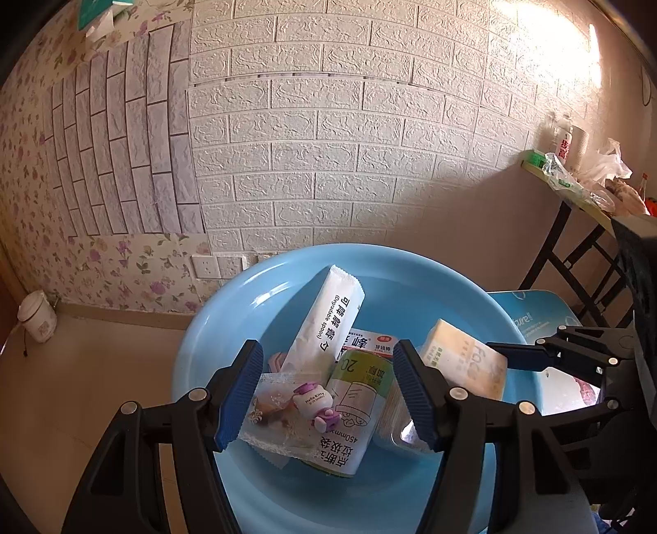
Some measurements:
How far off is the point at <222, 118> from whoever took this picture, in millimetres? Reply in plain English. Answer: That's 449 millimetres.
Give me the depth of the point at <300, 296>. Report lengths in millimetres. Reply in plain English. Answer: 230 millimetres, roughly.
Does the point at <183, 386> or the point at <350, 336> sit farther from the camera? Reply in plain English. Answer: The point at <350, 336> is further.
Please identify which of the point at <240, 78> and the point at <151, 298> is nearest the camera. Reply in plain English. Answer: The point at <240, 78> is in front.
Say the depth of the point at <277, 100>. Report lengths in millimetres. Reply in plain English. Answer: 437 millimetres.
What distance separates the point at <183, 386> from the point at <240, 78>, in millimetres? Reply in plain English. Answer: It comes to 571 millimetres.
